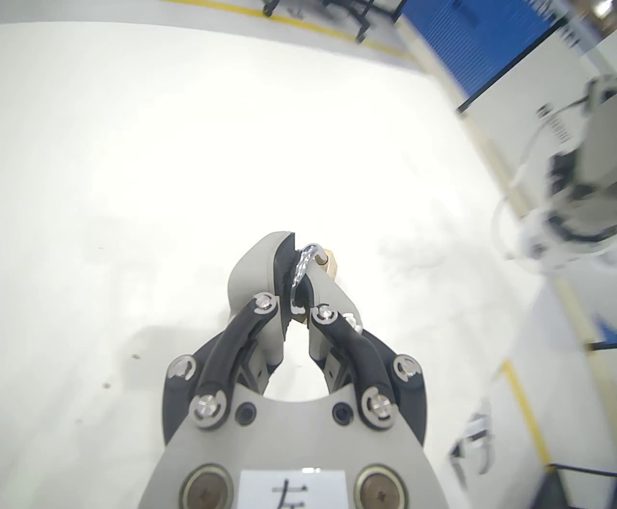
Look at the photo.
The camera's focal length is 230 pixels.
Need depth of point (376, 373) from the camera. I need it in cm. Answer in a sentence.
In camera coordinates, point (376, 373) has a depth of 6.8 centimeters.
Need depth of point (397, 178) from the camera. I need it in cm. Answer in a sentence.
In camera coordinates, point (397, 178) has a depth of 35.0 centimeters.
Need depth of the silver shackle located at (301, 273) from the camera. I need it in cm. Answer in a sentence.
In camera coordinates, the silver shackle located at (301, 273) has a depth of 11.1 centimeters.
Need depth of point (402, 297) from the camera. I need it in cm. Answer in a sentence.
In camera coordinates, point (402, 297) has a depth of 27.9 centimeters.
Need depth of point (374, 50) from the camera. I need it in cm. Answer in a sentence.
In camera coordinates, point (374, 50) has a depth of 209.3 centimeters.
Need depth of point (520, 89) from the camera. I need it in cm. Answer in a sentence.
In camera coordinates, point (520, 89) has a depth of 184.7 centimeters.
